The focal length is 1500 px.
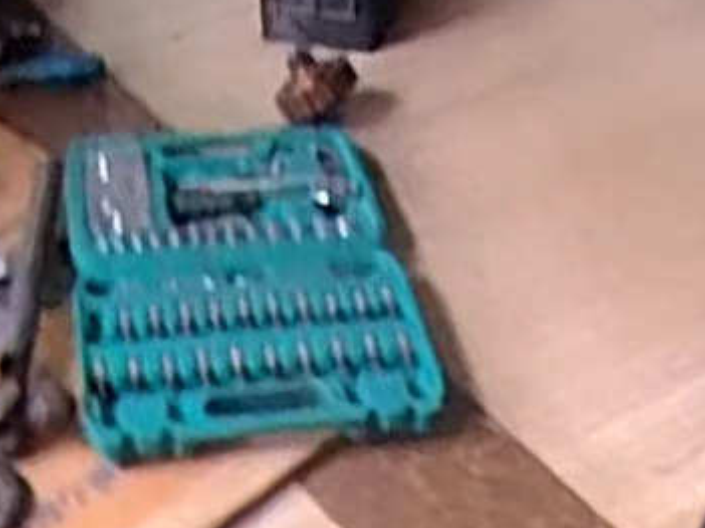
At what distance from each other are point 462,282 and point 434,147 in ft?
0.684

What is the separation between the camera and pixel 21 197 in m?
1.195

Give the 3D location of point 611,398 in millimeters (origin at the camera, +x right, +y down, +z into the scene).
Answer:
(192, 99, 1119)

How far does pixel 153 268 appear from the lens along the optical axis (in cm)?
115.6

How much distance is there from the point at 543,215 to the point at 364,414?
34.2 cm

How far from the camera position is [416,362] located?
1094mm

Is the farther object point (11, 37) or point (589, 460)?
point (11, 37)

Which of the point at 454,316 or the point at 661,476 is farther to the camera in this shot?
the point at 454,316

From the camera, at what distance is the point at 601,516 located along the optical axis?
101.3 centimetres

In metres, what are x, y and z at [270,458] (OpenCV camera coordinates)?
(-0.057, 0.135, 1.051)

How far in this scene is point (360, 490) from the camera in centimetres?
104.0

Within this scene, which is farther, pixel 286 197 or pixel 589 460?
pixel 286 197

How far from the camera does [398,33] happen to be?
58.77 inches

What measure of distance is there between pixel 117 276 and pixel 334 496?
249 mm

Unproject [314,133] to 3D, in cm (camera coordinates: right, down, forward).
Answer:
(-3.3, -11.4, 130.7)

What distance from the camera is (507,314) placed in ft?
3.849

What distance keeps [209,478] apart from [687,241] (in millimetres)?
516

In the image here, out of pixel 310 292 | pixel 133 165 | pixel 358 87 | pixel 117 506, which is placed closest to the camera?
pixel 117 506

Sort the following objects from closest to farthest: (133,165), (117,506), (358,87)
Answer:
1. (117,506)
2. (133,165)
3. (358,87)

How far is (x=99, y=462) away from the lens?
1.024m

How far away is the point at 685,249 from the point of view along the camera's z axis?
1.321m

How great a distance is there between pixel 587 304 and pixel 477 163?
19.8cm

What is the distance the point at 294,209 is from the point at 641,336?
297 mm
